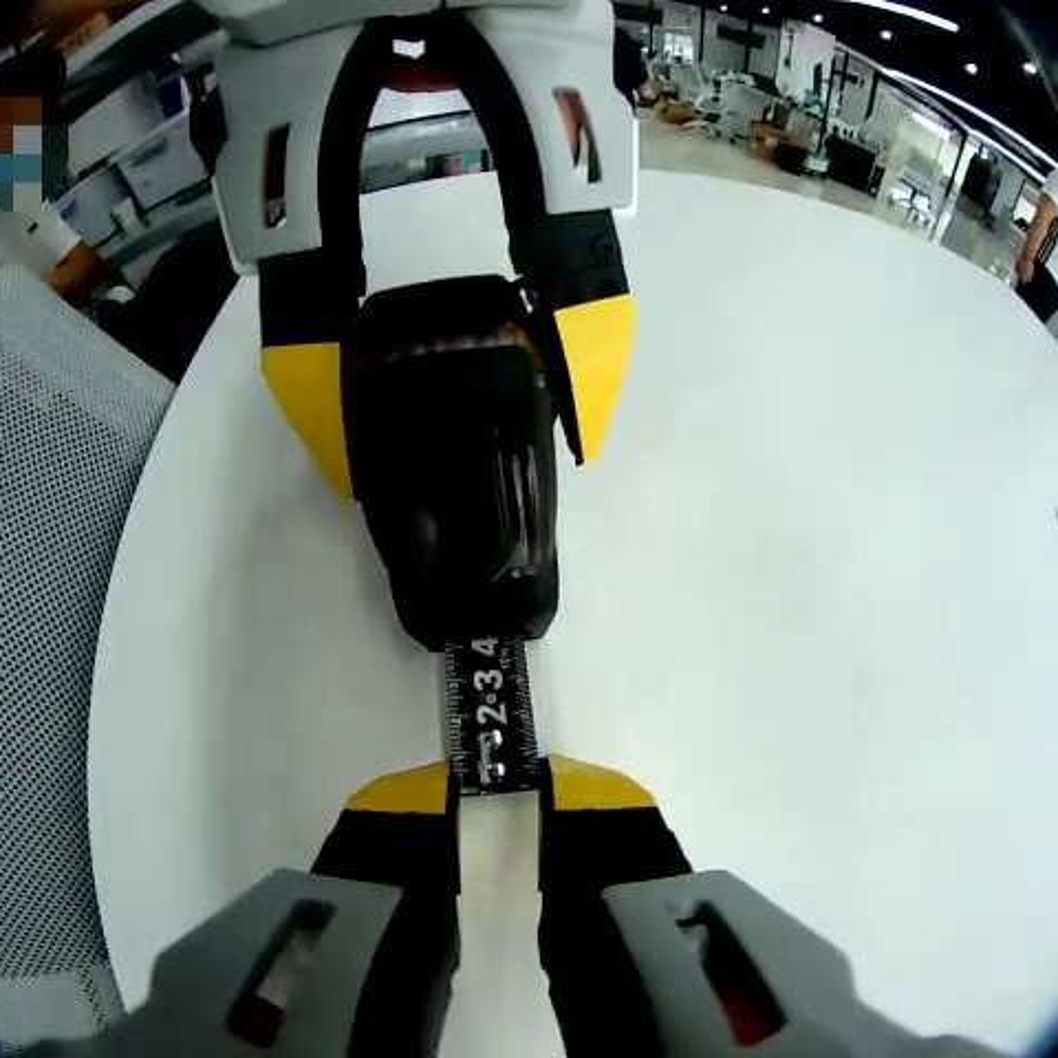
**Question:** narrower than 0.0095 m, the tape measure?
A. No B. Yes
**Answer:** A

**Question:** How far away from the viewer does the tape measure sit?
A. 0.113 m B. 0.069 m C. 0.187 m
**Answer:** A

